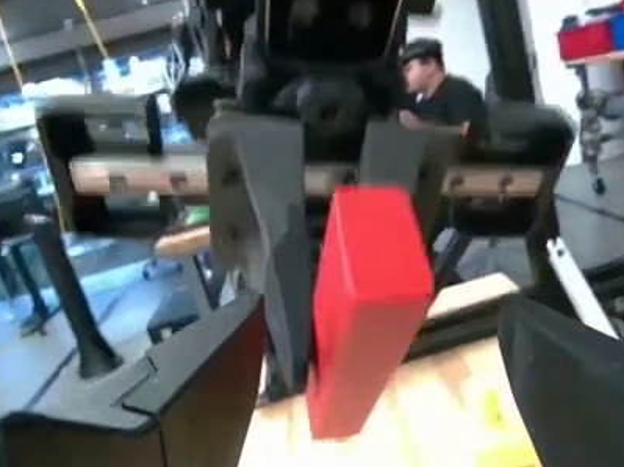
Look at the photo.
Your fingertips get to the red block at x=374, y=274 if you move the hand 0.004m to the left, 0.017m up and 0.014m back.
